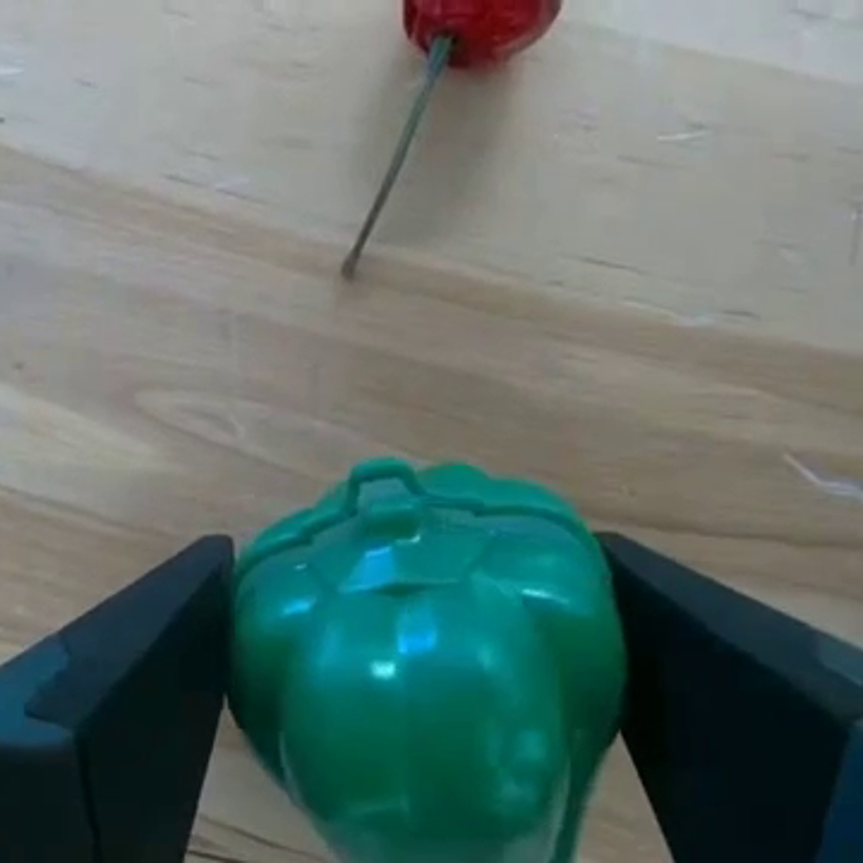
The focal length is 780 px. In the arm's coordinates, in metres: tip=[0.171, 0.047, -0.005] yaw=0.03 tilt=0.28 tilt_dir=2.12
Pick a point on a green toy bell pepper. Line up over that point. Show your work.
Green toy bell pepper: pixel (420, 648)
Where the gripper would land: (417, 570)
Gap right in the image ≈ 0.003 m
Gap up in the image ≈ 0.002 m
Image right, in the arm's axes = (cos(yaw), sin(yaw)) = (cos(0.03), sin(0.03)) = (1.000, 0.030)
Image up, in the arm's axes = (-sin(yaw), cos(yaw)) = (-0.030, 1.000)
Move = gap right × image right + gap up × image up = 0.003 × (1.000, 0.030) + 0.002 × (-0.030, 1.000) = (0.003, 0.002) m
Goal = tip + move = (0.171, 0.047) + (0.003, 0.002) = (0.174, 0.049) m
Distance to move = √(0.003² + 0.002²) = 0.004 m
Already lined up (within 0.02 m)? 0.004 < 0.02, so yes
